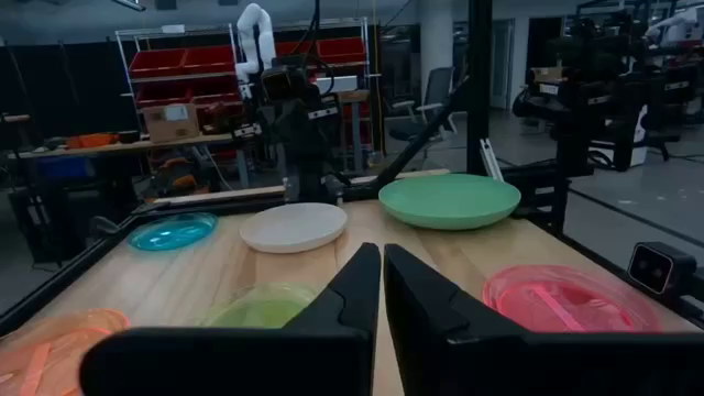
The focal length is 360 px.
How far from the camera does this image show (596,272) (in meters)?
0.451

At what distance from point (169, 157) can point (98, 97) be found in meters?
1.317

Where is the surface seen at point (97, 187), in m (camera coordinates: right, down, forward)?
(-2.168, -0.123, 2.974)

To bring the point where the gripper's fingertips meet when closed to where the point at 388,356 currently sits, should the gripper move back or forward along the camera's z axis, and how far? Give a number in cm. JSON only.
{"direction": "forward", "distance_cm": 21.5}

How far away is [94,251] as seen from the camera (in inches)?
24.29

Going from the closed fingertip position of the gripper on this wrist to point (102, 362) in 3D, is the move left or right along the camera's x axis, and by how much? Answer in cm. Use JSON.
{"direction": "left", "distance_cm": 3.5}

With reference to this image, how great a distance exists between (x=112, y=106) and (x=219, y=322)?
4.422 m

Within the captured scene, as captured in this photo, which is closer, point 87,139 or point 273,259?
point 273,259

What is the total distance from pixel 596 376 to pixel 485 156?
0.803m

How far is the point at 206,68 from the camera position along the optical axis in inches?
162.02

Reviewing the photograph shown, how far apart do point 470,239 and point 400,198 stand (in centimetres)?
16.8

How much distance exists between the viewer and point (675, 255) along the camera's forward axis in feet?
1.238

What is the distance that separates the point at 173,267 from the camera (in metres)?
0.562

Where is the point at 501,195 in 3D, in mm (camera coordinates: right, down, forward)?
(268, -13, 650)

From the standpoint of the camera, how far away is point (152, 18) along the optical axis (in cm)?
399.5

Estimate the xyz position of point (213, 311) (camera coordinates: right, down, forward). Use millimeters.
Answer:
(-170, 133, 430)

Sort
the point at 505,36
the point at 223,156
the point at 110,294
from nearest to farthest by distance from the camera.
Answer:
the point at 110,294 < the point at 223,156 < the point at 505,36

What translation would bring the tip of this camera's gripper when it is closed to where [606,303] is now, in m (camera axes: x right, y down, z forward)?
(0.259, 0.089, 0.267)

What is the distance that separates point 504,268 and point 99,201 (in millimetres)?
3374

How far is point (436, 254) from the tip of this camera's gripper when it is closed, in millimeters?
437

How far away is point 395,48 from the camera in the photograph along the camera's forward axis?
4.416m

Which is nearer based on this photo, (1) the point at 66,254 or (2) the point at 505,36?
(1) the point at 66,254

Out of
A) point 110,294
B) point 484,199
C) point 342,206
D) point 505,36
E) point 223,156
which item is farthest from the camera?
point 505,36

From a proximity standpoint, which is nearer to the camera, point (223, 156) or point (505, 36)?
point (223, 156)

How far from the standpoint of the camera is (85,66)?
371.2 centimetres

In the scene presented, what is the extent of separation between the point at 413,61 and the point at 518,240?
4.386 meters

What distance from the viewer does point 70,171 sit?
307.8 cm
